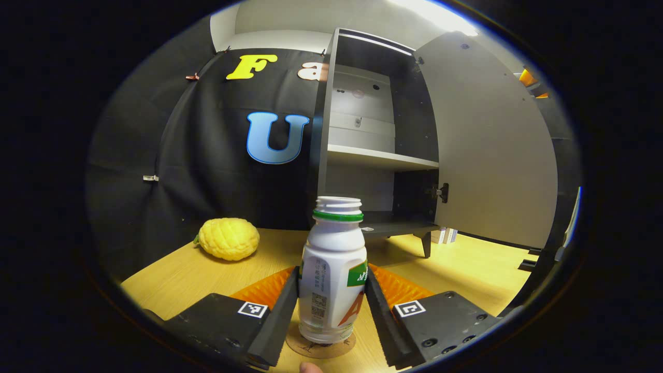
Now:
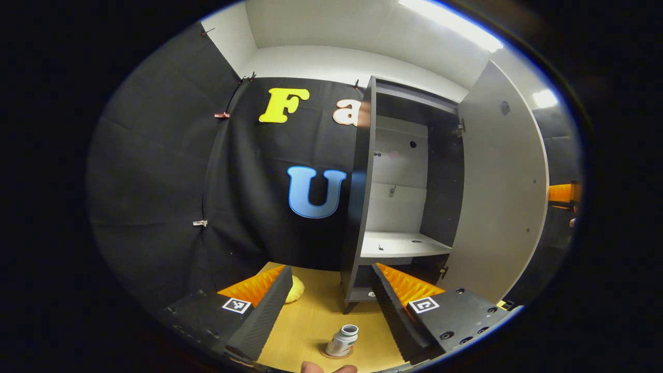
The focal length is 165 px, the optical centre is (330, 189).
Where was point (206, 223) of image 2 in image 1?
[157, 179]
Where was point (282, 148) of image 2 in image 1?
[245, 99]
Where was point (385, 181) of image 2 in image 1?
[350, 113]
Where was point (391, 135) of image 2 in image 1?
[354, 80]
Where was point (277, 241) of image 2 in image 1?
[232, 195]
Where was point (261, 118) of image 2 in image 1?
[228, 76]
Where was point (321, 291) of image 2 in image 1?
[284, 248]
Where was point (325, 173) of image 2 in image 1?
[287, 117]
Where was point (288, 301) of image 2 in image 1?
[236, 256]
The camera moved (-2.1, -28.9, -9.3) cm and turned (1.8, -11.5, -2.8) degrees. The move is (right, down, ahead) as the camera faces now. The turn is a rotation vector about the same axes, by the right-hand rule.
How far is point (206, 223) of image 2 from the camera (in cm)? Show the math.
In image 1: (157, 179)
Lens distortion: too large to triangulate
Depth by eye ≈ 71.5 cm
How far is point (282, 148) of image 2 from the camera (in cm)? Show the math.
In image 1: (245, 99)
Lens distortion: too large to triangulate
Depth by eye ≈ 85.4 cm
